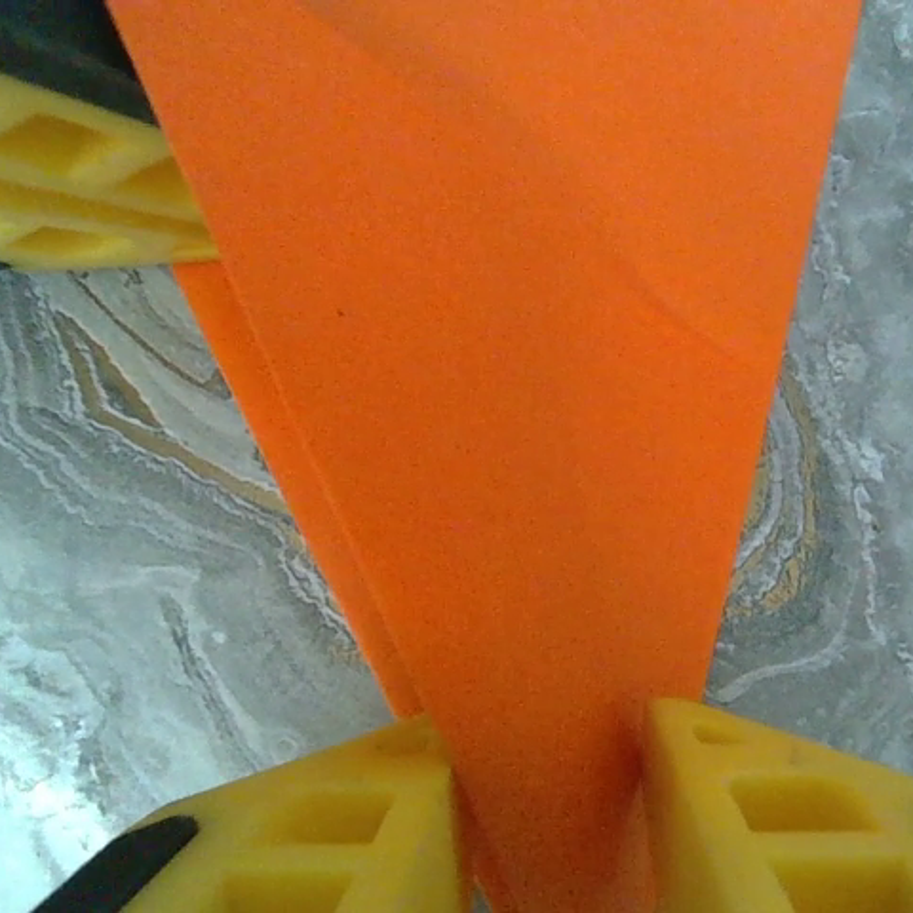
Q: How far is the paper at <516, 381> displaced sideways from the gripper fingers? (Unit: centimeters) Tell me briefly.
A: It comes to 0.6 centimetres left.
Q: Up-down offset from the TCP line to the paper at <516, 381>, per the wrist camera? (Unit: centimeters) Tell me briefly.
A: Just 4.1 centimetres up.
Q: If the hand keeps moving straight where it points, how far until the fingertips are level with the paper at <516, 381>? (Unit: centimeters) Tell me briefly.
A: Still 1.9 centimetres.
